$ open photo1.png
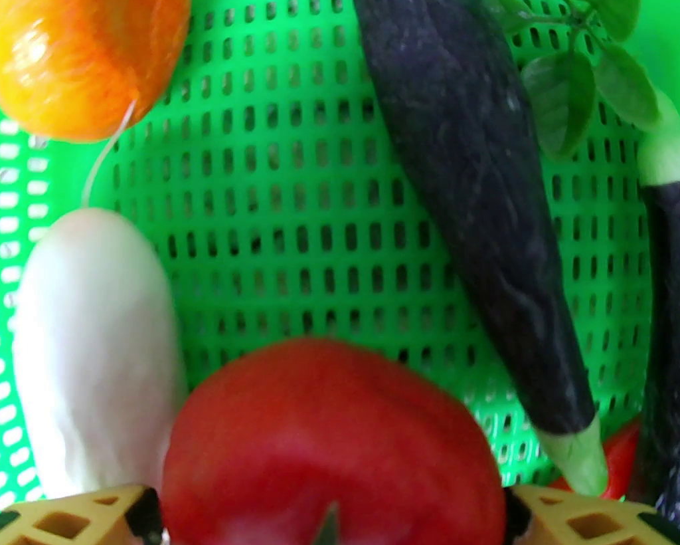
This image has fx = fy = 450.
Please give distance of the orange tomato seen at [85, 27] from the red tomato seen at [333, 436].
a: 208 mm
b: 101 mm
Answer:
b: 101 mm
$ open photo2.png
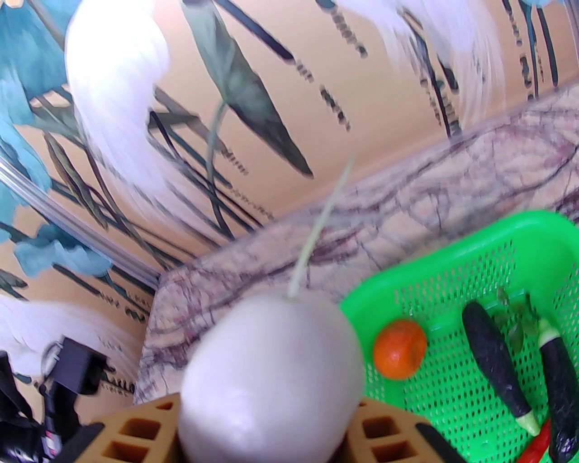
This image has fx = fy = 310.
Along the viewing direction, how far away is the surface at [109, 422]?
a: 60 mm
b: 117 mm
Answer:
a: 60 mm
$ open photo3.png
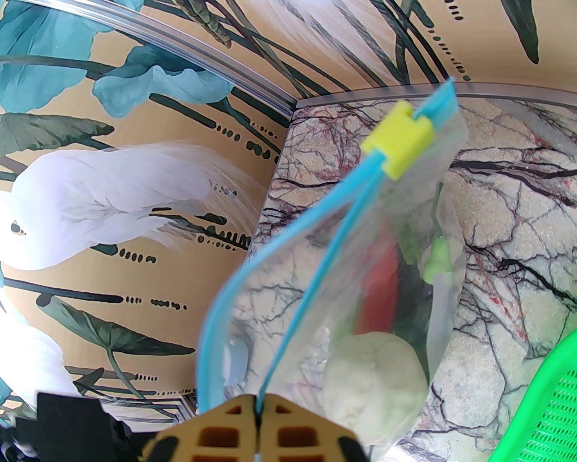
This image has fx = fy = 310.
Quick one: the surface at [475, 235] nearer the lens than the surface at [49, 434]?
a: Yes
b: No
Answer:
b: No
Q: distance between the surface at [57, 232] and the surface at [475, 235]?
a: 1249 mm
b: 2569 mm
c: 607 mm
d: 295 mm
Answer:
c: 607 mm
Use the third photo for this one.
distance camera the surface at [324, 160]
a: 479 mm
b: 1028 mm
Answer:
a: 479 mm
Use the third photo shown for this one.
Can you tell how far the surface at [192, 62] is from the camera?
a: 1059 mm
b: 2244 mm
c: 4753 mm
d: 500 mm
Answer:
d: 500 mm
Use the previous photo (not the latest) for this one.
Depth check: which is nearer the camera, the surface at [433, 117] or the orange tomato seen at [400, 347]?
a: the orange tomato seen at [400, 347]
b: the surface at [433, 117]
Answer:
a: the orange tomato seen at [400, 347]
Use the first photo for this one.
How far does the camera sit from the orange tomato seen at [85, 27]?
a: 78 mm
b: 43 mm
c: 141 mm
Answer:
a: 78 mm
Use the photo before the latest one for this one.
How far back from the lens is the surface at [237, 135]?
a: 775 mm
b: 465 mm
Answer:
b: 465 mm
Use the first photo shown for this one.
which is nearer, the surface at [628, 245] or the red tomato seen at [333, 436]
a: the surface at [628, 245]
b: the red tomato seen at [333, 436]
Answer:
b: the red tomato seen at [333, 436]
